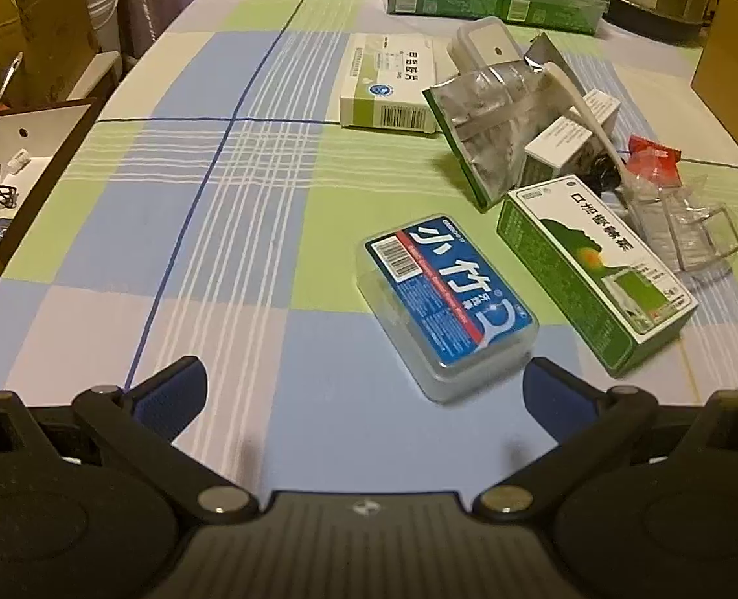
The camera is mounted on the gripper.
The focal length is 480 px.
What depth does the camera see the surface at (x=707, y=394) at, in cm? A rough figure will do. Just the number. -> 21
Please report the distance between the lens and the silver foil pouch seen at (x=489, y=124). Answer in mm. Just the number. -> 272
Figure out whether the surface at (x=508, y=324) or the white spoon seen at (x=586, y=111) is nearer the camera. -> surface at (x=508, y=324)
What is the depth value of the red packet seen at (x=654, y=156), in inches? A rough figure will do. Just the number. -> 11
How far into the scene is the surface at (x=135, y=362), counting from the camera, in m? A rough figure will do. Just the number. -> 0.22
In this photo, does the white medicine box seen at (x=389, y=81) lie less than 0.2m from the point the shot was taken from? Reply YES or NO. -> NO.
